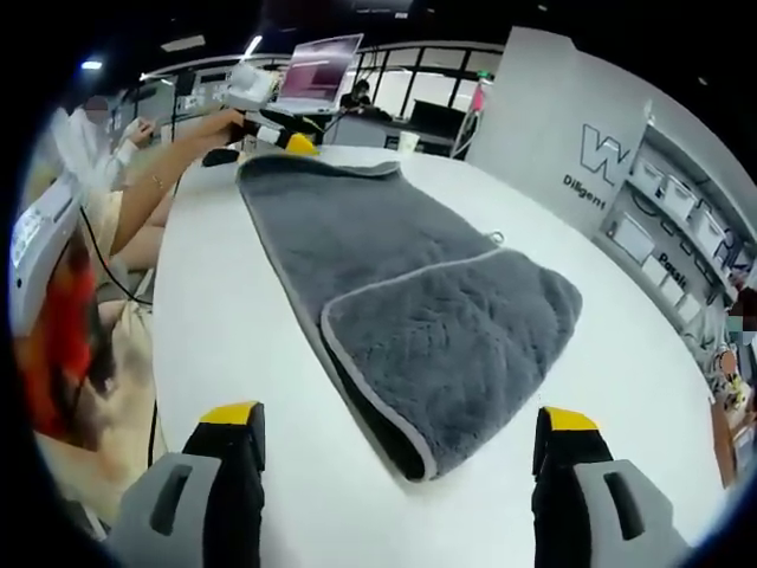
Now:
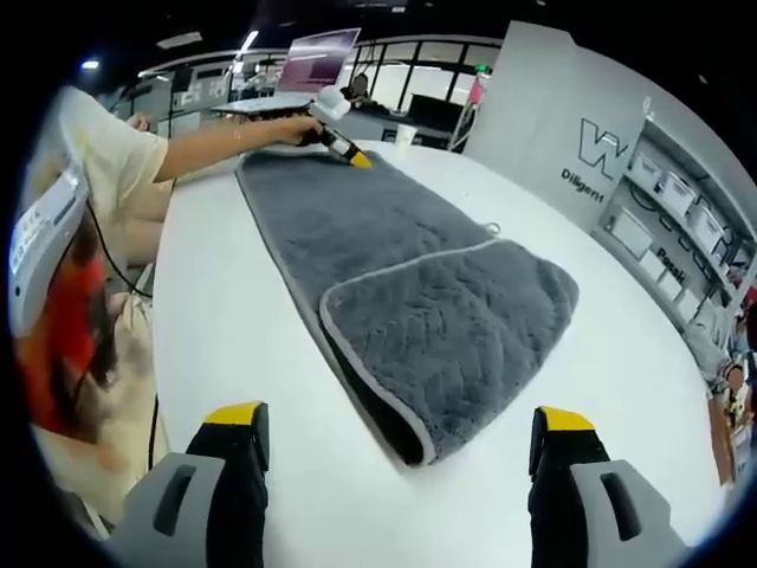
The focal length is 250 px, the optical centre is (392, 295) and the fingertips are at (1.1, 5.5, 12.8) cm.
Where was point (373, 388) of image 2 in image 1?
[374, 403]
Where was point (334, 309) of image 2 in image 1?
[335, 322]
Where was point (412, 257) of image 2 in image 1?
[415, 268]
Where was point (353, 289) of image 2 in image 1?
[355, 301]
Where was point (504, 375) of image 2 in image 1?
[507, 389]
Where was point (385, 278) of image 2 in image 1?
[387, 290]
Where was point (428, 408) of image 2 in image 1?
[430, 424]
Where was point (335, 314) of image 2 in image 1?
[336, 327]
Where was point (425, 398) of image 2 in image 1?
[426, 413]
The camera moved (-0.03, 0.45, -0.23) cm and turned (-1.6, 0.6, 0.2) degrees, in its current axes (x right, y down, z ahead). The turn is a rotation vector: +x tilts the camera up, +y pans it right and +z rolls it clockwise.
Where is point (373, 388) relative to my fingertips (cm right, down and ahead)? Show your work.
In image 1: (374, 403)
Lens distortion: small
Corrected for the turn = (374, 403) rotated by (1.6, -0.6, -0.2) degrees = (372, 395)
Parallax in y = 395 - 388 = 7 px, too small to triangulate
Depth by eye ≈ 13.8 cm
Right of the camera ≈ -1.1 cm
Down from the camera ≈ 5.4 cm
Offset = (right, down, depth) - fingertips = (-1.1, 5.4, 13.8) - (1.1, 5.5, 12.8) = (-2.2, -0.1, 1.0) cm
Is that point where the fingertips would close? maybe
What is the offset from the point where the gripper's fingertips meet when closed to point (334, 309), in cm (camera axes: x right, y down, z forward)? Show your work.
In image 1: (335, 322)
Lens distortion: small
Corrected for the turn = (335, 322) rotated by (1.6, -0.6, -0.2) degrees = (332, 315)
Parallax in y = 315 - 309 = 6 px, too small to triangulate
Depth by eye ≈ 18.4 cm
Right of the camera = (x - centre x) * depth / focal length = (334 - 392) * 18.4 / 250 = -4.3 cm
Down from the camera = (y - centre y) * depth / focal length = (309 - 295) * 18.4 / 250 = 1.0 cm
Offset = (right, down, depth) - fingertips = (-4.3, 1.0, 18.4) - (1.1, 5.5, 12.8) = (-5.4, -4.5, 5.6) cm
Is that point where the fingertips would close? no
